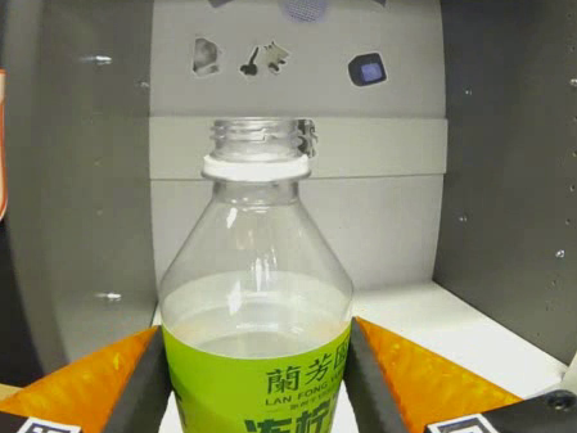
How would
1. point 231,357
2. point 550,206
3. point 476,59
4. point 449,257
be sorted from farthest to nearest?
point 449,257, point 476,59, point 550,206, point 231,357

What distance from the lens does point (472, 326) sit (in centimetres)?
40.1

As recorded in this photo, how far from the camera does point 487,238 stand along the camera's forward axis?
0.416m

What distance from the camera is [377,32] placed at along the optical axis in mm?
443

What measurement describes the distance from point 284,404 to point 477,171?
399 millimetres

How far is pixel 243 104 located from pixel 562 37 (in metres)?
0.339

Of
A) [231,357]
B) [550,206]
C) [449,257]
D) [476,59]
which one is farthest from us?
[449,257]

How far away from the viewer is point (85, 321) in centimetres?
20.3

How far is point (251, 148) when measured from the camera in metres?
0.112

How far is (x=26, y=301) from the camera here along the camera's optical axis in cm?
16.0

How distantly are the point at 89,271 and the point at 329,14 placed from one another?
0.408 metres

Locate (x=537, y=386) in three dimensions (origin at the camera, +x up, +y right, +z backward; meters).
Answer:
(-0.173, 0.207, -0.272)

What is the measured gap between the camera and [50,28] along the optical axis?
134mm

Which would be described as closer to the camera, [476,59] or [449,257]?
[476,59]

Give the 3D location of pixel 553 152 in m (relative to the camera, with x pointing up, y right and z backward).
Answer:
(0.052, 0.239, -0.311)

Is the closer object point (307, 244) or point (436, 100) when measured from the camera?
point (307, 244)

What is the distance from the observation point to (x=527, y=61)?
32.1 cm

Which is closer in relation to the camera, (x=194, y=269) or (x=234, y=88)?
(x=194, y=269)

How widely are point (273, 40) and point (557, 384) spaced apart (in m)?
0.490

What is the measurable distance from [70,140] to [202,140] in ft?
0.828

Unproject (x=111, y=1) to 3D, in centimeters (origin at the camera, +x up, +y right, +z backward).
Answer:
(15.8, -11.8, -21.8)

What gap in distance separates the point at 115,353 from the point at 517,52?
1.386 feet

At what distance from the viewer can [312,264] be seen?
120mm
